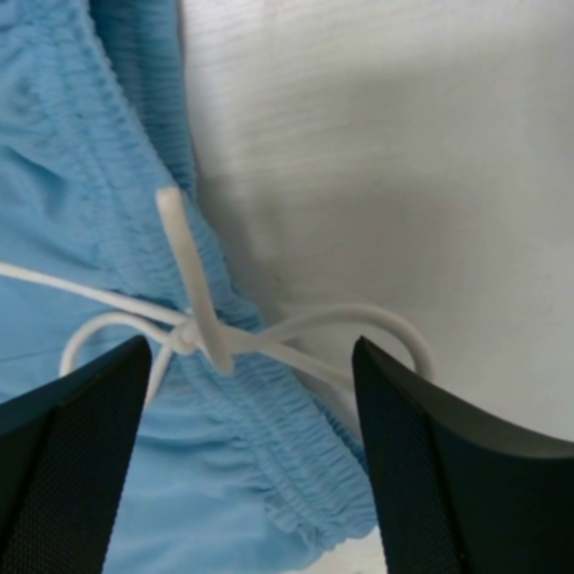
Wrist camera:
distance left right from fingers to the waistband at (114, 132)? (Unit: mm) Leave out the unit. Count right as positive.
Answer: -49
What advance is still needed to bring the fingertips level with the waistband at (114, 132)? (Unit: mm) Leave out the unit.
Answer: 66
